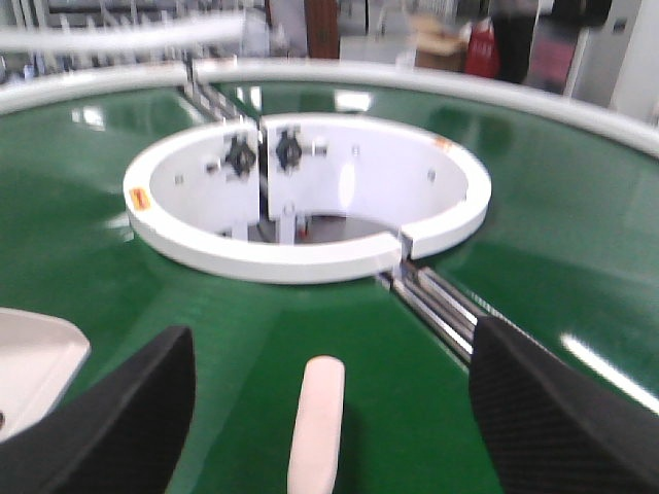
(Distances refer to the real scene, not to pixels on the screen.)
Compute the norm of the vector from the spot at pixel (302,69) to the spot at pixel (317,149). Answer: 57.0 cm
the depth at the spot at pixel (317,149)? Answer: 116.5 cm
How far away does the spot at pixel (266,306) sit from the point where this was shot? Answer: 64.0 cm
